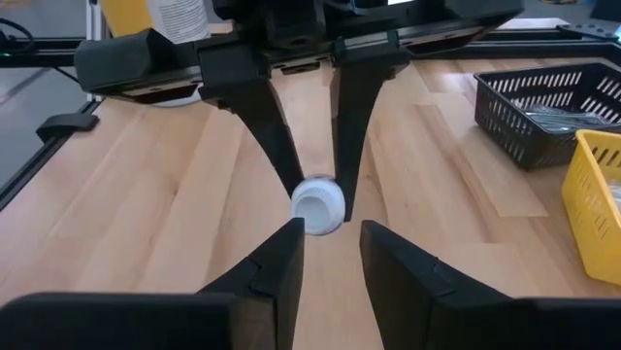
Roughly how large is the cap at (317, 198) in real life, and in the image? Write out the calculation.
Actual span ≈ 2.4 cm
Endpoints: (316, 177), (320, 235)
Apparent span = √((320 - 316)² + (235 - 177)²) = 58 px
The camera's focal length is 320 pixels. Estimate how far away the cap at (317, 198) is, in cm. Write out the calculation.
Depth = focal length × actual span / apparent span = 320 × 2.4 / 58 = 13.2 cm
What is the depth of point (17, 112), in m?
0.39
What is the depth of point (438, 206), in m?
0.27
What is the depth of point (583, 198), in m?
0.23
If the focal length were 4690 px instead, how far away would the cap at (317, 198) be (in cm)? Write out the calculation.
Depth = focal length × actual span / apparent span = 4690 × 2.4 / 58 = 194.1 cm
